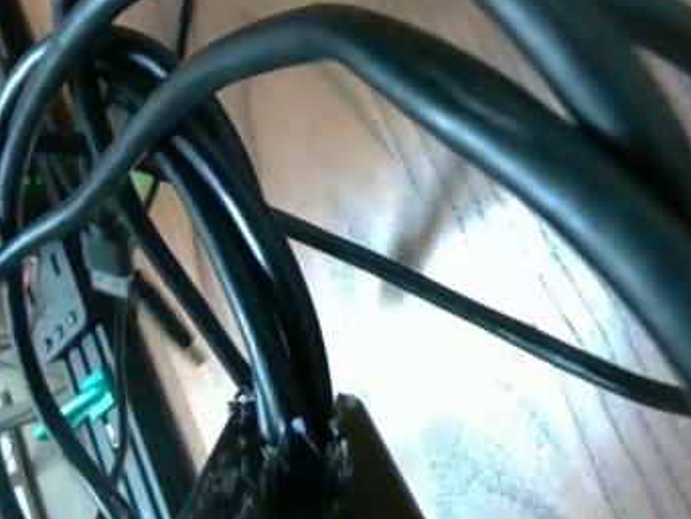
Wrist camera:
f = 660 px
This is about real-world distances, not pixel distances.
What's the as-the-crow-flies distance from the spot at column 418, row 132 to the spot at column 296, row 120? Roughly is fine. 6 cm
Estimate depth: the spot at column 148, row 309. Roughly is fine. 37 cm
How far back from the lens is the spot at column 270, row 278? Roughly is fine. 9 cm
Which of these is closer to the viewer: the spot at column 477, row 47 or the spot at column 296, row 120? the spot at column 477, row 47
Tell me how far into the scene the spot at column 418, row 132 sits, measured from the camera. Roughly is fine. 25 cm
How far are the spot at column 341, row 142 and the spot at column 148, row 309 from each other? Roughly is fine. 17 cm
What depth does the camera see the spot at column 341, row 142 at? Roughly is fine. 28 cm
